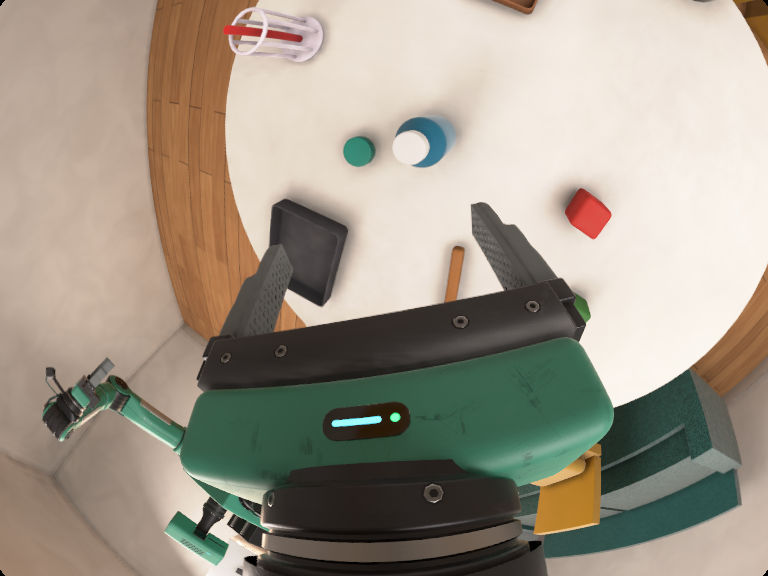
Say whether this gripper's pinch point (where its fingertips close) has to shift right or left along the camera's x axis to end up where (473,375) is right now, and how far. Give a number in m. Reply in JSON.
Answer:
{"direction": "right", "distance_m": 0.024}

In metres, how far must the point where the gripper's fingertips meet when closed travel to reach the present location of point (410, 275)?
0.325

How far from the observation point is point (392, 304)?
21.13 inches

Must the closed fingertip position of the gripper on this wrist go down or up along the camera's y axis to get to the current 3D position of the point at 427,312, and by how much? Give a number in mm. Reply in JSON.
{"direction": "down", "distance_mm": 36}

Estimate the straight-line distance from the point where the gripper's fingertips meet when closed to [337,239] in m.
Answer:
0.338

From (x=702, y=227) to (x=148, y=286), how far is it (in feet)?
11.318

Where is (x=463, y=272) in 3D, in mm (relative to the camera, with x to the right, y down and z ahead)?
(126, -25, 443)

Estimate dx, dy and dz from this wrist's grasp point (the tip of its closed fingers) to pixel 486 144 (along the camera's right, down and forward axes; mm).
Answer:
(135, -154, 158)

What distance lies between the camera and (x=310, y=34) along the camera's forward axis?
0.285m

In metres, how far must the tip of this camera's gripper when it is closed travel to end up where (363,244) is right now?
0.324

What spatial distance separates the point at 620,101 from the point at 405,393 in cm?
40.9

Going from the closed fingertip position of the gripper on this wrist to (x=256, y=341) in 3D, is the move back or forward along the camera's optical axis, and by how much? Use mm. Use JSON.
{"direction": "back", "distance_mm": 80}

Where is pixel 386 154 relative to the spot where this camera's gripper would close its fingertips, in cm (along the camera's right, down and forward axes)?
(0.8, -15.9, 21.4)

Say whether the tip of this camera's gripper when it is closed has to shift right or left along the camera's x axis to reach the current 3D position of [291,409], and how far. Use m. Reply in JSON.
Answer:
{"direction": "left", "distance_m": 0.018}

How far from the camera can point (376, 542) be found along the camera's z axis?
3.2cm

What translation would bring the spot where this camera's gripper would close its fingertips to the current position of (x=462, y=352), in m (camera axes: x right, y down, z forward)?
(0.023, 0.045, -0.097)

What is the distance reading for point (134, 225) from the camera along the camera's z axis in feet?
5.756

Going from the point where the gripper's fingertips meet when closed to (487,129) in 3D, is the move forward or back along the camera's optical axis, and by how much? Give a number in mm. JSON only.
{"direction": "forward", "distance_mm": 146}

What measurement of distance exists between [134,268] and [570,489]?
11.732 feet

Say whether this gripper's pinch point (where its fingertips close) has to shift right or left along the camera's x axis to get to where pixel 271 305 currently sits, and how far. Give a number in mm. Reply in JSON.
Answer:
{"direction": "left", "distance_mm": 52}
